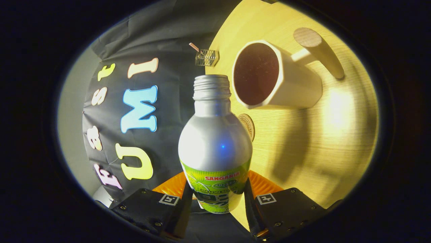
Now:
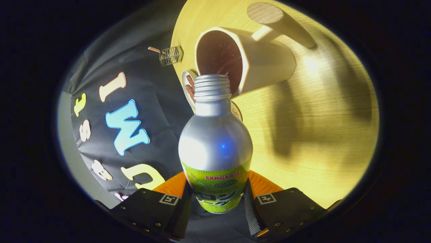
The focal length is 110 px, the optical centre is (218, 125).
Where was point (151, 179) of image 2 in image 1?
[140, 165]
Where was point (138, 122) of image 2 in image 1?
[153, 108]
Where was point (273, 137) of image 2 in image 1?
[277, 161]
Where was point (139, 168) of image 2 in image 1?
[134, 151]
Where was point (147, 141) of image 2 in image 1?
[154, 129]
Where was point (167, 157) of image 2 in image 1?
[166, 151]
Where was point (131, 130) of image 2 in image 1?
[143, 113]
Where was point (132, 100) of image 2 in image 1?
[155, 86]
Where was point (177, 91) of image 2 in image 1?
hidden
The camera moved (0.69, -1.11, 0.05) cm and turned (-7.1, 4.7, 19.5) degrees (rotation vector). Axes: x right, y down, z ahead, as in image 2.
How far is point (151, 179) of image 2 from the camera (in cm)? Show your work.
Same point in image 1: (140, 165)
Lens distortion: too large to triangulate
Depth ≈ 54.3 cm
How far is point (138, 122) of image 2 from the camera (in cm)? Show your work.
Same point in image 1: (153, 108)
Lens distortion: too large to triangulate
Depth ≈ 55.6 cm
